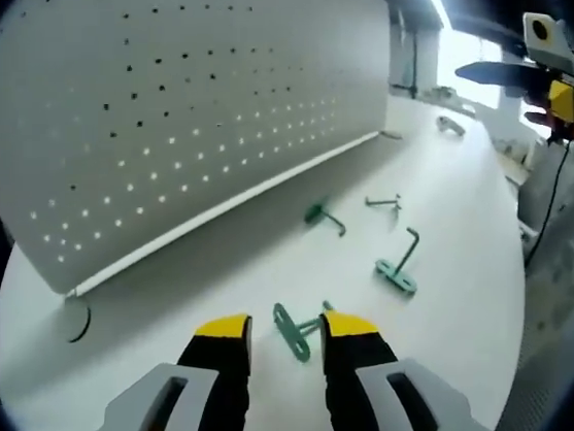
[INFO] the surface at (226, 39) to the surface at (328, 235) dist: 225mm.
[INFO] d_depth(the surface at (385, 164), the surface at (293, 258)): 156mm.
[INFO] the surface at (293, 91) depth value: 251mm.
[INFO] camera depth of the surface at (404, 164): 355mm.
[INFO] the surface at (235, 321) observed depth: 95mm.
